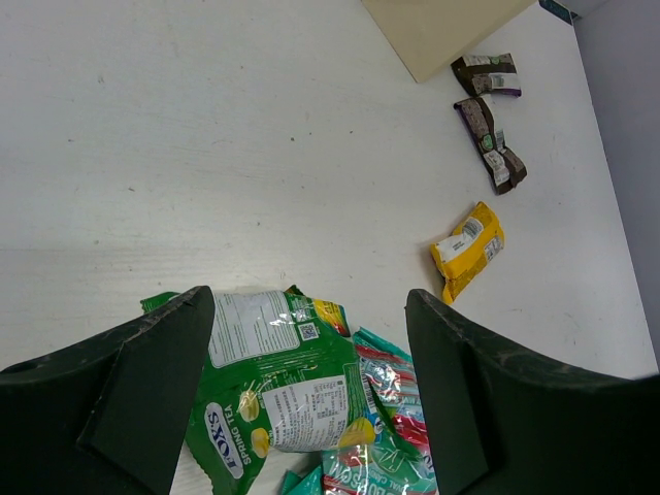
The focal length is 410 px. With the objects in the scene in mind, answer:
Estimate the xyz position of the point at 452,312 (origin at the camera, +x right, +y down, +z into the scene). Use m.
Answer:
(0.037, 0.017, 0.115)

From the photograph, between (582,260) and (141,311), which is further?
(582,260)

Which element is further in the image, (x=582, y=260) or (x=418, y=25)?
(x=582, y=260)

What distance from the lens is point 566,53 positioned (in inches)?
27.69

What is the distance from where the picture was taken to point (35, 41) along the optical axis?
26.5 centimetres

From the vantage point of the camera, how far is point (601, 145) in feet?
2.30

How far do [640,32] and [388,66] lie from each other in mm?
579

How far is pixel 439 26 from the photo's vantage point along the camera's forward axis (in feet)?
1.38

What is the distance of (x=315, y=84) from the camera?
1.258 feet

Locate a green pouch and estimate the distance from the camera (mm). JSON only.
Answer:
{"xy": [273, 382], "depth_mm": 247}

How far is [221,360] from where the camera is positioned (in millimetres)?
247

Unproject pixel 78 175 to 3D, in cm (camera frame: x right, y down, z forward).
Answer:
(-15.9, -4.9, 26.2)

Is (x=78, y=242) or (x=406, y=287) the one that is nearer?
(x=78, y=242)

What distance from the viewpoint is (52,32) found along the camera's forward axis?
0.888 ft

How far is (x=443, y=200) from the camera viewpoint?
17.57 inches

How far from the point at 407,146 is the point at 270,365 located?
28.7 cm

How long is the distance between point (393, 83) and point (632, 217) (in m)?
0.55

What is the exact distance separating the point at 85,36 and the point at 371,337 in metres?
0.31
